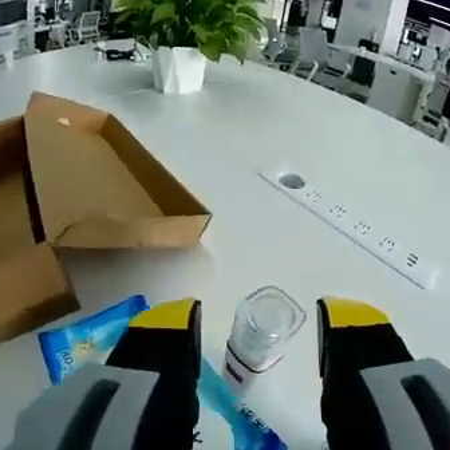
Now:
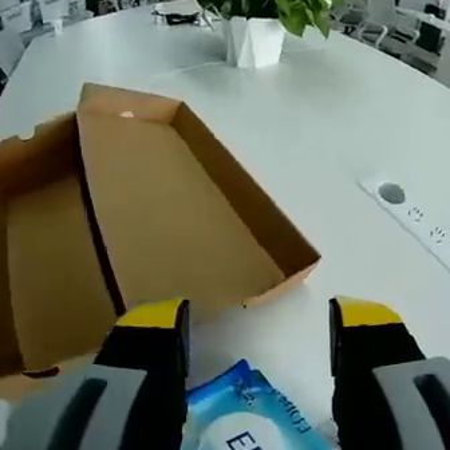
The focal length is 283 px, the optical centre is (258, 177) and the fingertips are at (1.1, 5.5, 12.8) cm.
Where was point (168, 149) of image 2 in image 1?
[97, 152]
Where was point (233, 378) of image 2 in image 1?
[130, 309]
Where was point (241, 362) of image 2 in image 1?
[138, 297]
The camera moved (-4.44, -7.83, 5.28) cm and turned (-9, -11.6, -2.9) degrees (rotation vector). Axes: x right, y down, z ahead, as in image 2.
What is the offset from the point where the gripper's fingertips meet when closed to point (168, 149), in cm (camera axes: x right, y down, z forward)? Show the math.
In image 1: (97, 152)
Lens distortion: too large to triangulate
Estimated depth ≈ 34.0 cm
Right of the camera ≈ -11.4 cm
Down from the camera ≈ -3.5 cm
From the fingertips = (right, down, depth) - fingertips = (-11.4, -3.5, 34.0) - (1.1, 5.5, 12.8) = (-12.5, -9.0, 21.2) cm
Between the fingers? no
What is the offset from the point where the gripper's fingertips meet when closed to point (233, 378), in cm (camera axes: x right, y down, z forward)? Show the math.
In image 1: (130, 309)
Lens distortion: too large to triangulate
Estimated depth ≈ 16.3 cm
Right of the camera ≈ -1.8 cm
Down from the camera ≈ 14.3 cm
From the fingertips = (right, down, depth) - fingertips = (-1.8, 14.3, 16.3) - (1.1, 5.5, 12.8) = (-2.9, 8.8, 3.5) cm
Between the fingers? no
